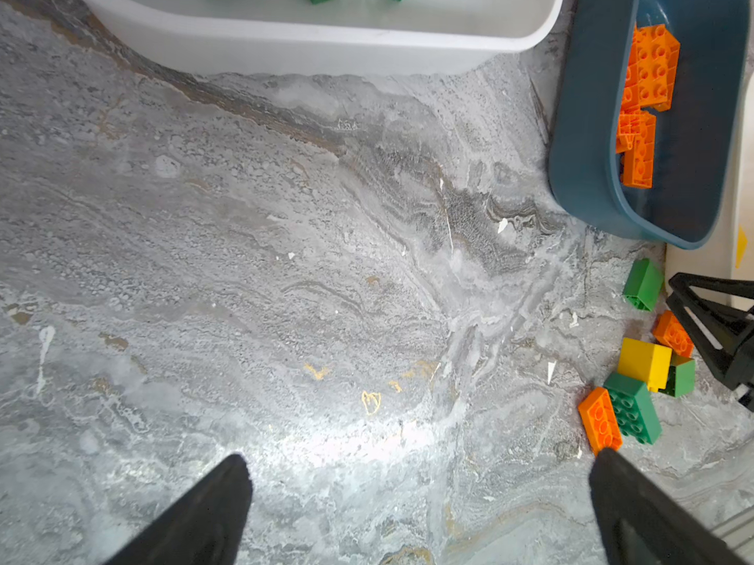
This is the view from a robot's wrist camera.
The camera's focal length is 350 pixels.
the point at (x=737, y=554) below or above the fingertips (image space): Below
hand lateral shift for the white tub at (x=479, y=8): 46 millimeters to the right
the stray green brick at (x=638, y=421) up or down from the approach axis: Down
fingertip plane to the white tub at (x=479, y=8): 232 millimeters
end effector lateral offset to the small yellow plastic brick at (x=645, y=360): 223 millimeters to the right
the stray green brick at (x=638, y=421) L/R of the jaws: Right
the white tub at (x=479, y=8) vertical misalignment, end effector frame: 133 millimeters up
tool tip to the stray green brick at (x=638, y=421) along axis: 176 millimeters
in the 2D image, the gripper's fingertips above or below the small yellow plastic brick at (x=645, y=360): Below
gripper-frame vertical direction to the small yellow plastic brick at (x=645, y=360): Down
